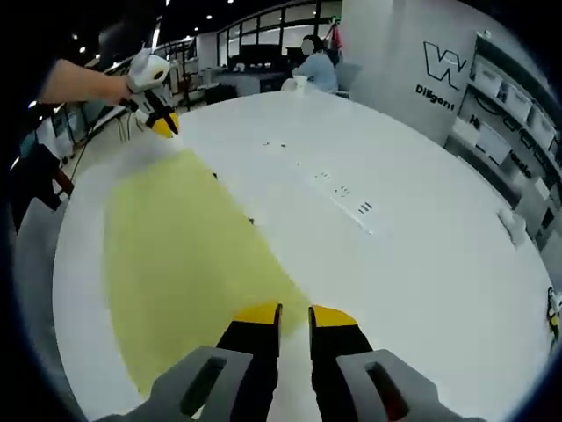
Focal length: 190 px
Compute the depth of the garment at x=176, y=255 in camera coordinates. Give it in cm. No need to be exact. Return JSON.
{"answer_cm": 18}
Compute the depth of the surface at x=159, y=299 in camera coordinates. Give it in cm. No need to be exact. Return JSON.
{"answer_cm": 15}
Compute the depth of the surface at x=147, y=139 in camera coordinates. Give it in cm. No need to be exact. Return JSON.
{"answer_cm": 41}
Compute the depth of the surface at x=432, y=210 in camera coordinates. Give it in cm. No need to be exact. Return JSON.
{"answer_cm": 26}
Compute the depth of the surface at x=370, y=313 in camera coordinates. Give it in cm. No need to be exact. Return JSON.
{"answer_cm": 16}
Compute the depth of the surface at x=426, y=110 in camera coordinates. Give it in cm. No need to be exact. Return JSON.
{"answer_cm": 145}
